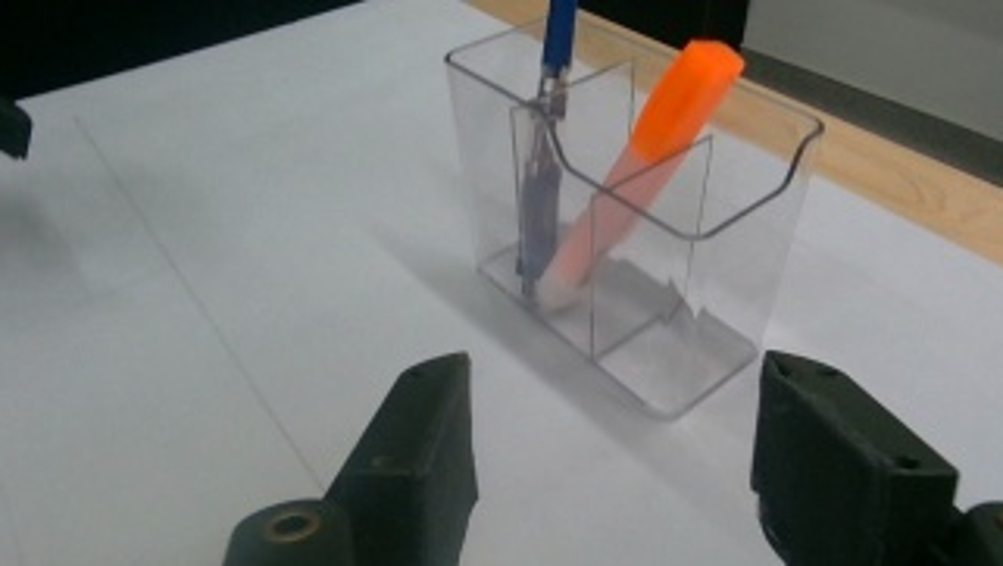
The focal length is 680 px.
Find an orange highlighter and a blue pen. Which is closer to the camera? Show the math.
Orange highlighter: pixel (660, 126), depth: about 22.8 cm
Blue pen: pixel (560, 35), depth: about 26.6 cm
Comparison: 22.8 < 26.6
Answer: orange highlighter
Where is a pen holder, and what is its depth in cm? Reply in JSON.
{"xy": [707, 292], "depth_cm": 21.8}
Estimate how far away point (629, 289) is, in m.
0.231
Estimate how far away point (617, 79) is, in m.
0.254
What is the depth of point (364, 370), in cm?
28.3
